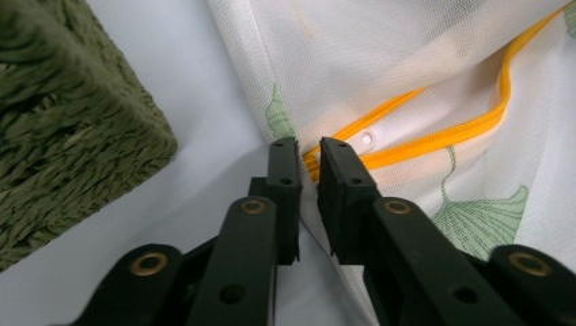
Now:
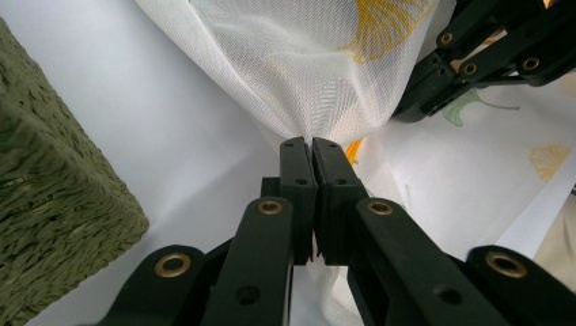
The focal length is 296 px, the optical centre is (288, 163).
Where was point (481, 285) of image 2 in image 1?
on the gripper
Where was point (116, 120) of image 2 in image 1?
[142, 17]
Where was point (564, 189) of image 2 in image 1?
out of view
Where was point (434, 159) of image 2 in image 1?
[555, 93]
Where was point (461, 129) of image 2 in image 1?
out of view
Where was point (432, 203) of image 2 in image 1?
[544, 151]
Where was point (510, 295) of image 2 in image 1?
on the gripper
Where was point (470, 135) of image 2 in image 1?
out of view
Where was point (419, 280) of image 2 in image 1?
on the gripper
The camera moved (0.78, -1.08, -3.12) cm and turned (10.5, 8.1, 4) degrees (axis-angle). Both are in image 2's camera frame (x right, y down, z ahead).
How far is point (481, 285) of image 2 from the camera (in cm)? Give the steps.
Same point in image 1: it moves with the camera, so can't triangulate
Depth ≈ 5.5 cm
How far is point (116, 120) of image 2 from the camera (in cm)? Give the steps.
Same point in image 1: (142, 17)
Lens distortion: small
With the camera's turn undone = (142, 17) rotated by (-10.5, -8.1, -4) degrees = (90, 82)
Disparity in y = 82 - 120 = -38 px
Pixels from centre = 82 - 163 = -81 px
Depth = (focal length × move down - pixels from centre × move ahead) / disparity = (296 × (-1.08) - (-81) × (-3.12)) / (-38) = (-319.68 - 252.72) / (-38) = -572.4 / (-38) = 15.1 cm
